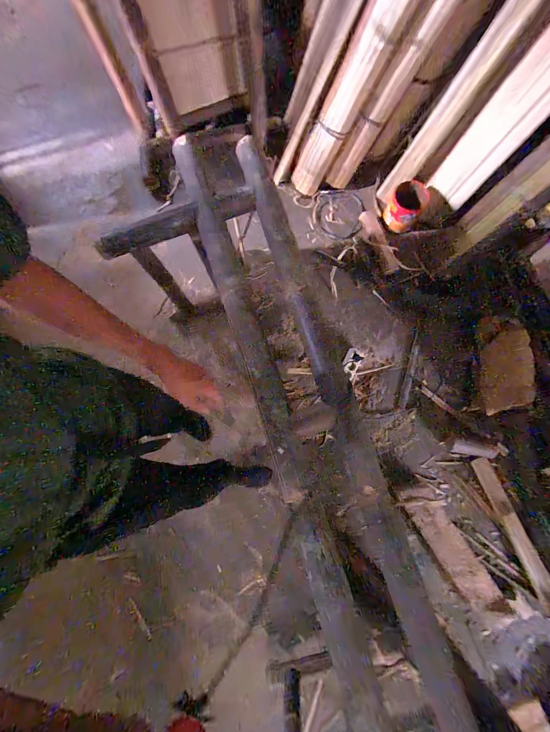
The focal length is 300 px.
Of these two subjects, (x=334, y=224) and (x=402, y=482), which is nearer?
(x=402, y=482)

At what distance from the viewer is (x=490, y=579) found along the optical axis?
3.493ft

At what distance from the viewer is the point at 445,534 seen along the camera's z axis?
1127 millimetres

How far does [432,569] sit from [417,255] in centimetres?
121.3

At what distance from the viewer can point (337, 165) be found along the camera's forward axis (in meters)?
1.27

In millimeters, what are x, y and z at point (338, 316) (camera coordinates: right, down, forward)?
(283, -221, 1329)

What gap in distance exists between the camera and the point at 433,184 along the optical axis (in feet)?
4.08

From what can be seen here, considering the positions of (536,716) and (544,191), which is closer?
(544,191)

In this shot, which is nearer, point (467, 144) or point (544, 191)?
point (544, 191)

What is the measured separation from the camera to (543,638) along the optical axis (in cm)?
106.7

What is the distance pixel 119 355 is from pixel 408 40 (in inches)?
51.28

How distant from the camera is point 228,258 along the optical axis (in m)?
1.27

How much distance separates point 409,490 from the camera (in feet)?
3.68

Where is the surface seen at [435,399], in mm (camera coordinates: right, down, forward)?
(668, 139, 1245)

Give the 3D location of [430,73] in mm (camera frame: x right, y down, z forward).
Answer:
(523, -988, 1013)

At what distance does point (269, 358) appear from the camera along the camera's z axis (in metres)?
1.28

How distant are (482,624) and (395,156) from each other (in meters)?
1.85

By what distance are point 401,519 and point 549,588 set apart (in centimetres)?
54.9

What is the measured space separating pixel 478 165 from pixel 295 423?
1.23m

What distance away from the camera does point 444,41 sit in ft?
3.11

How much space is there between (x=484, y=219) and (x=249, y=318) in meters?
0.92
